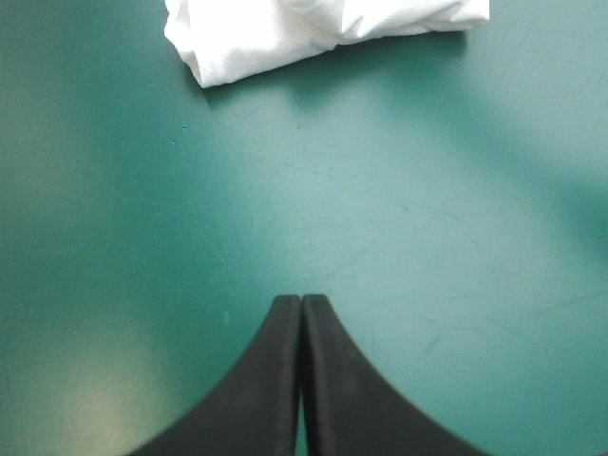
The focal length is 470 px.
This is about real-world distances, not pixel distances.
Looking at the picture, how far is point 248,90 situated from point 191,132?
5.5cm

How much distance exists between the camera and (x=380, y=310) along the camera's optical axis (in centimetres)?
32.6

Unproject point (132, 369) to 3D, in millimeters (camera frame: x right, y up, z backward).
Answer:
(-112, -110, -317)

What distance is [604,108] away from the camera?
363 mm

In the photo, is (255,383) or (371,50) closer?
(255,383)

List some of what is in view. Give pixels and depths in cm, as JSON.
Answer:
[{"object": "T-shirt", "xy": [313, 28], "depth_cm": 36.9}]

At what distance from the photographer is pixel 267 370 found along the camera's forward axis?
81 millimetres

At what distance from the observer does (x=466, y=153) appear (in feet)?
1.16

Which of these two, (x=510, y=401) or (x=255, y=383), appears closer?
(x=255, y=383)

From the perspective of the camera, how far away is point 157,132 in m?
0.36

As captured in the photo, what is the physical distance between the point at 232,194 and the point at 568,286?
246 mm

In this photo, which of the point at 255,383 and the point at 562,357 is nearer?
the point at 255,383

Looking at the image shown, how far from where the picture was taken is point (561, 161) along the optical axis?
0.35 meters

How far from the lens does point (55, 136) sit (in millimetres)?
358

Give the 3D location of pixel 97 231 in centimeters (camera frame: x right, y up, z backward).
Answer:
(-14.6, -1.9, -34.0)

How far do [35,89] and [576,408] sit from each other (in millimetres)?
448

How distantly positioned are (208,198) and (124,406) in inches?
5.87

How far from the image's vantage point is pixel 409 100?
1.198 feet
